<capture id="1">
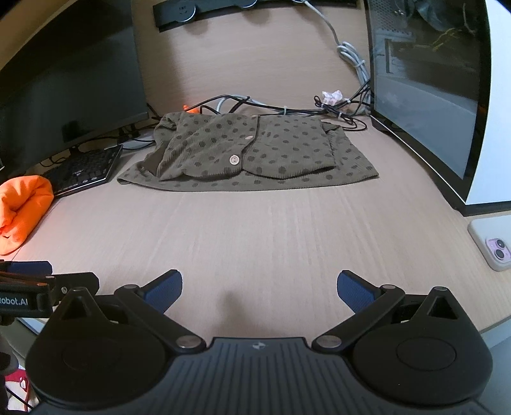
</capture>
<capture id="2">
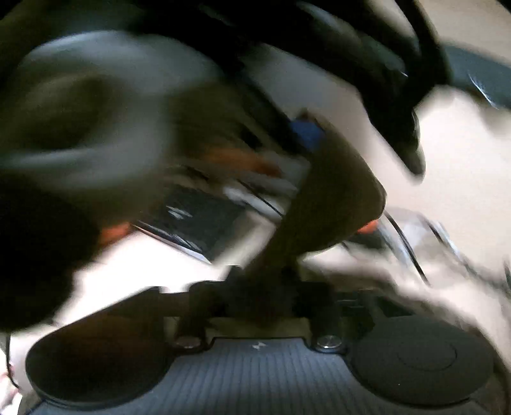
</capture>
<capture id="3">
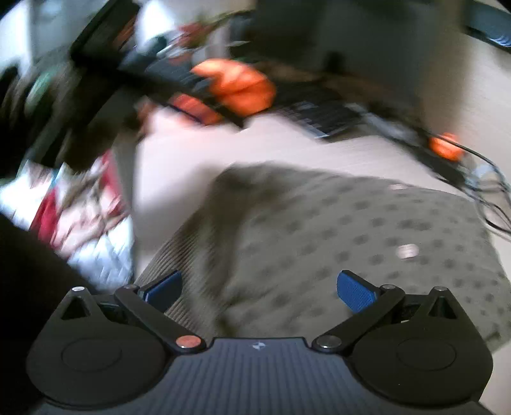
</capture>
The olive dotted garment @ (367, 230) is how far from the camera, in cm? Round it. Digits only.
21
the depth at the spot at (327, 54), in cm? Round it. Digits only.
45
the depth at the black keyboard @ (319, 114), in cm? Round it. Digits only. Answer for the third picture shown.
43
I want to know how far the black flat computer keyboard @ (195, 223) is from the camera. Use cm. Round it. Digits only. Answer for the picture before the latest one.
37
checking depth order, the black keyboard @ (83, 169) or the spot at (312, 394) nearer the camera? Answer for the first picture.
spot at (312, 394)
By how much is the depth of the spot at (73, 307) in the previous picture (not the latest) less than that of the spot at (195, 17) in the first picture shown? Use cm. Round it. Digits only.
18
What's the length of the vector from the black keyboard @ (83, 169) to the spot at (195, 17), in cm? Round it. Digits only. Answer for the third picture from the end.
44
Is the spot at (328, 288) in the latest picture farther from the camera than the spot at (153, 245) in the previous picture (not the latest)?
no
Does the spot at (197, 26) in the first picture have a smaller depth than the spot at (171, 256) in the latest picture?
no
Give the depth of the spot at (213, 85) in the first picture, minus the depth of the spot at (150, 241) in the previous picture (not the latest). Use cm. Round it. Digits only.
15
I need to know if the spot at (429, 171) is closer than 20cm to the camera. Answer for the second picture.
no
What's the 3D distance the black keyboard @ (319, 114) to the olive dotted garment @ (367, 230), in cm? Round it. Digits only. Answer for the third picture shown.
31
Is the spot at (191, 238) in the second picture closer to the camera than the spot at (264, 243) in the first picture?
no
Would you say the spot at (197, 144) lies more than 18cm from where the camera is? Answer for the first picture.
yes
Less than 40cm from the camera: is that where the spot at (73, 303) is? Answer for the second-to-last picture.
yes
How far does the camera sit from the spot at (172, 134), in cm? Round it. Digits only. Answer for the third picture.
43
